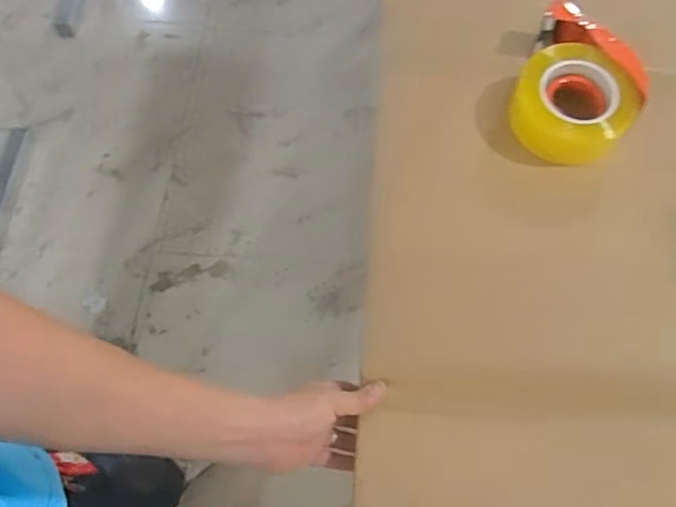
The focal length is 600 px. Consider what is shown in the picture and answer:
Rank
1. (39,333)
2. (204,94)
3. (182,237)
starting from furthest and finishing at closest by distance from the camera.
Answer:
(204,94), (182,237), (39,333)

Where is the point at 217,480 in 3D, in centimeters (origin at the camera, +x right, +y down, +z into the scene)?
(-26.6, 50.4, 131.4)

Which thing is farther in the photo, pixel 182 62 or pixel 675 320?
pixel 182 62

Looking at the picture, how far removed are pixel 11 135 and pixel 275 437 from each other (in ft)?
5.116

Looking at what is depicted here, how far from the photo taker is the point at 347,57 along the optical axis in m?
1.843

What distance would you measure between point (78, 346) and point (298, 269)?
1.160 metres

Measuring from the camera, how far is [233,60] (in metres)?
1.848

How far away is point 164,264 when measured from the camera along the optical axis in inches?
61.61

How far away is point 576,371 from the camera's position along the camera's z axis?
57.7 centimetres

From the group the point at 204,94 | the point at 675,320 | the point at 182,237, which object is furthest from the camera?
the point at 204,94

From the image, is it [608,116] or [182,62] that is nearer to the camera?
[608,116]

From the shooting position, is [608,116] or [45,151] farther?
[45,151]

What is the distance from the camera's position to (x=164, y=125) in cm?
175.2

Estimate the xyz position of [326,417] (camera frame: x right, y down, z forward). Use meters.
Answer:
(-0.011, 0.151, 0.541)

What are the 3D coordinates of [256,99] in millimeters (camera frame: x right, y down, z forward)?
(-235, -447, 1788)

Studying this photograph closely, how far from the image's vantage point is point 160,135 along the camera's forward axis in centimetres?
173.8

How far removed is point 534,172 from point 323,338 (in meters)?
0.866

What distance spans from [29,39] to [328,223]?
3.660 ft

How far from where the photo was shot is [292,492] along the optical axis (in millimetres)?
1299

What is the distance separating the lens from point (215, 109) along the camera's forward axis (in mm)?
1762

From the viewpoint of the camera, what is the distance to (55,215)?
1.622 metres

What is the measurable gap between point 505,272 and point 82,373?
44.4cm

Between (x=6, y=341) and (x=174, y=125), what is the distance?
147.1 cm
